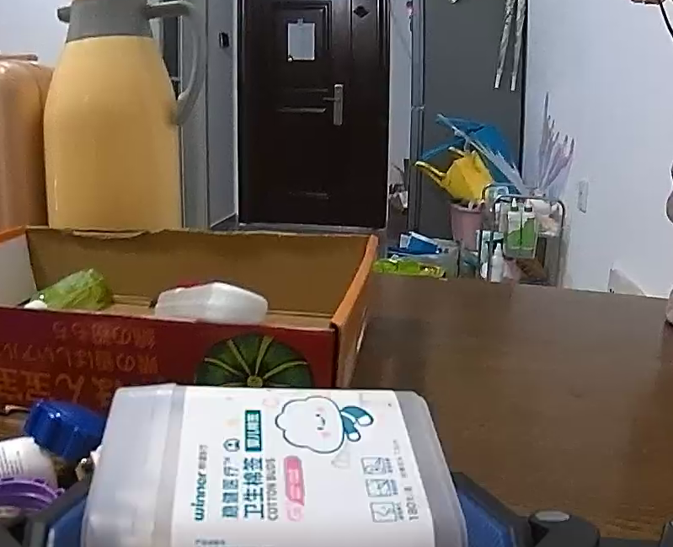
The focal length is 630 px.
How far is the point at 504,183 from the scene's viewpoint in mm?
2325

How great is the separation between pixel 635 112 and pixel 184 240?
124.7 cm

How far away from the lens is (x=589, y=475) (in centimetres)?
29.1

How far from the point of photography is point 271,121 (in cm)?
473.3

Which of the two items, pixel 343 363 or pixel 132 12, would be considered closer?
pixel 343 363

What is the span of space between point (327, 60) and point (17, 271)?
436.7 cm

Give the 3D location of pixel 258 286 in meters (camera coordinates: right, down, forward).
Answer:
(-0.064, 0.011, 0.515)

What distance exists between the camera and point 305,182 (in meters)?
4.790

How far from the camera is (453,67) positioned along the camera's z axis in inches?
114.44

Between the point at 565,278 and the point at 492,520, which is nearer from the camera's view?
the point at 492,520

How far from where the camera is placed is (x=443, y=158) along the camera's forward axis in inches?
111.98

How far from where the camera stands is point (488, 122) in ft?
9.655

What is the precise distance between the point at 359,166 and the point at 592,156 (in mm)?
3064

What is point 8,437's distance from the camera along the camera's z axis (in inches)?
11.74

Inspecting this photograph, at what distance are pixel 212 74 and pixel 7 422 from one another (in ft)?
14.314

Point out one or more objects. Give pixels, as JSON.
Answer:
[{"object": "clear cotton bud box", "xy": [277, 510]}]

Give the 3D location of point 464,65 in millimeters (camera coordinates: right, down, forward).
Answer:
(630, -1015, 2898)
